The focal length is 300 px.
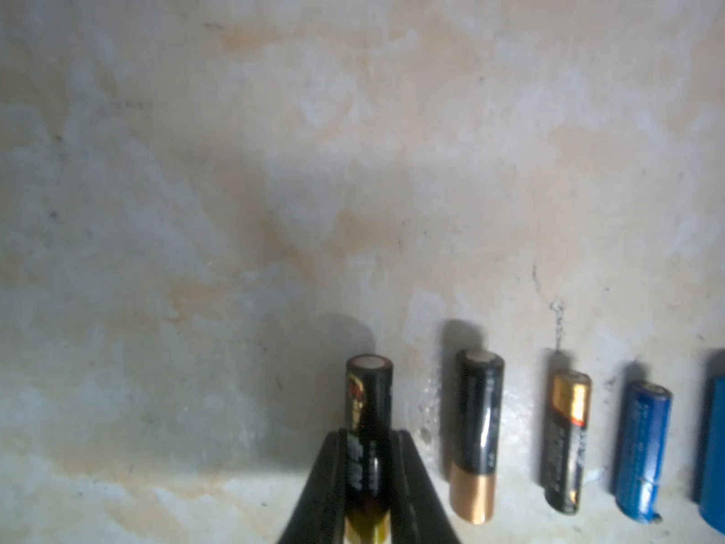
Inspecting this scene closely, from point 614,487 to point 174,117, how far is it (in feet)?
0.600

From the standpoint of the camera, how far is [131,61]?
88mm

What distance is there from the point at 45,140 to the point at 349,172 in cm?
8.6

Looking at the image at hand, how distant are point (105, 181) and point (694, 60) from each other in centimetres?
17.7

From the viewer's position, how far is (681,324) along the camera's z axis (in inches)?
3.77

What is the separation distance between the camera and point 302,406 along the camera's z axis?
10.0 centimetres

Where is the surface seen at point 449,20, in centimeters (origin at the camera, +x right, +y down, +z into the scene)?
(2.5, -6.7, 8.6)

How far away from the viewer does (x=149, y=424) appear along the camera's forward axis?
3.96 inches

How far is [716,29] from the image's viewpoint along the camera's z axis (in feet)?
0.279

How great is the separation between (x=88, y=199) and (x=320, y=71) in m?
0.076

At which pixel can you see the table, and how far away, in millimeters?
(187,188), 92 millimeters

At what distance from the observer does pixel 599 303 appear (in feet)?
0.312

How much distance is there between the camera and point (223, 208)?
0.303 ft

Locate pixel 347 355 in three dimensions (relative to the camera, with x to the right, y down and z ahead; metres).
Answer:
(-0.005, 0.025, 0.098)

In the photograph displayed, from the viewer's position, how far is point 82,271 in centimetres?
9.5
